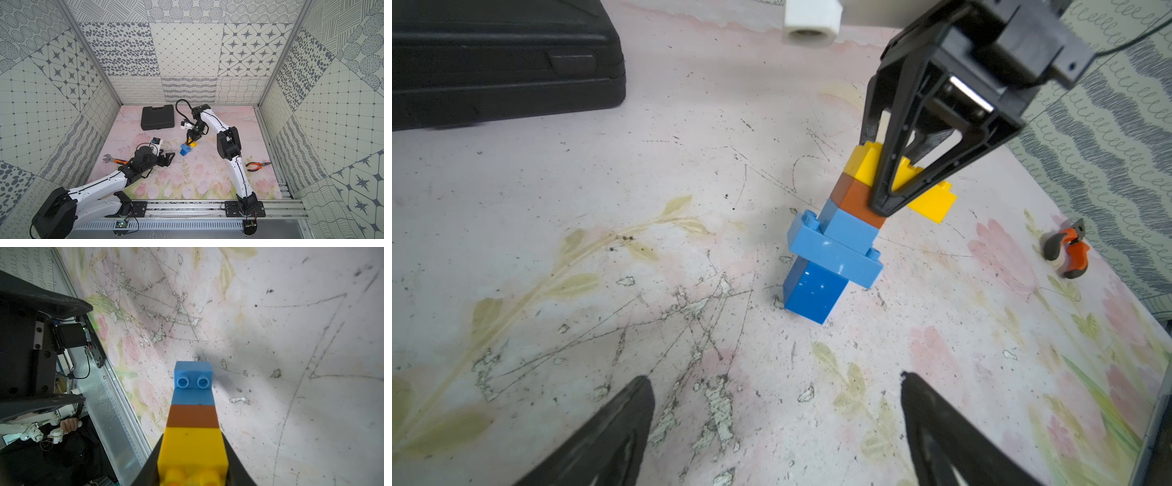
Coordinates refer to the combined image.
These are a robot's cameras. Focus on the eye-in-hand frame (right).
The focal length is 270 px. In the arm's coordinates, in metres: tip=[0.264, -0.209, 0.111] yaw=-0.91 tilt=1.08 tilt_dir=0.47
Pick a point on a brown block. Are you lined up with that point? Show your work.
Brown block: pixel (849, 196)
Where the gripper would land if it went straight down: (726, 407)
Gap right in the image ≈ 0.050 m
Gap up in the image ≈ 0.104 m
Image right, in the arm's axes = (cos(yaw), sin(yaw)) = (cos(-0.91), sin(-0.91)) = (0.614, -0.790)
Image up, in the arm's axes = (-sin(yaw), cos(yaw)) = (0.790, 0.614)
Move = gap right × image right + gap up × image up = 0.050 × (0.614, -0.790) + 0.104 × (0.790, 0.614) = (0.113, 0.024) m
Target = tip + move = (0.264, -0.209) + (0.113, 0.024) = (0.377, -0.185) m
Distance to move = √(0.113² + 0.024²) = 0.116 m
Lined up (within 0.02 m)? 0.116 ≥ 0.02, so no
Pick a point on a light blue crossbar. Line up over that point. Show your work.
Light blue crossbar: pixel (836, 252)
Where the gripper would land if it went straight down: (726, 407)
Gap right in the image ≈ 0.054 m
Gap up in the image ≈ 0.082 m
Image right, in the arm's axes = (cos(yaw), sin(yaw)) = (cos(-0.91), sin(-0.91)) = (0.614, -0.790)
Image up, in the arm's axes = (-sin(yaw), cos(yaw)) = (0.790, 0.614)
Move = gap right × image right + gap up × image up = 0.054 × (0.614, -0.790) + 0.082 × (0.790, 0.614) = (0.098, 0.008) m
Target = tip + move = (0.264, -0.209) + (0.098, 0.008) = (0.362, -0.201) m
Distance to move = √(0.098² + 0.008²) = 0.098 m
Lined up before the move (within 0.02 m)? 0.098 ≥ 0.02, so no
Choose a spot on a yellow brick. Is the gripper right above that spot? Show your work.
Yellow brick: pixel (934, 201)
Where the gripper would land if it went straight down: (726, 407)
Gap right in the image ≈ 0.103 m
Gap up in the image ≈ 0.102 m
Image right, in the arm's axes = (cos(yaw), sin(yaw)) = (cos(-0.91), sin(-0.91)) = (0.614, -0.790)
Image up, in the arm's axes = (-sin(yaw), cos(yaw)) = (0.790, 0.614)
Move = gap right × image right + gap up × image up = 0.103 × (0.614, -0.790) + 0.102 × (0.790, 0.614) = (0.144, -0.019) m
Target = tip + move = (0.264, -0.209) + (0.144, -0.019) = (0.408, -0.228) m
Distance to move = √(0.144² + (-0.019)²) = 0.145 m
Lined up (within 0.02 m)? 0.145 ≥ 0.02, so no
